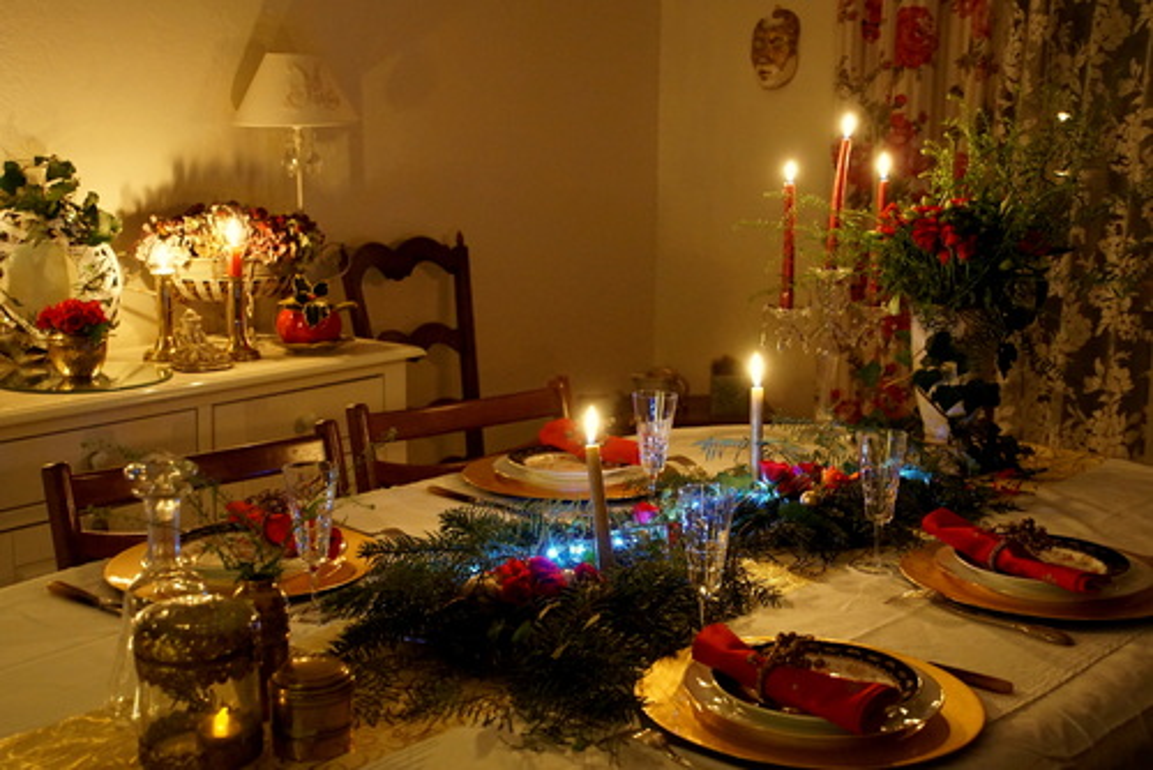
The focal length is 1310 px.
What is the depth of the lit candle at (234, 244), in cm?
294.9
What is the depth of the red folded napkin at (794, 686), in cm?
115.1
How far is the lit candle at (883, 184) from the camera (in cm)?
206.6
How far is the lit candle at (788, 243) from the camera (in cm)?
201.8
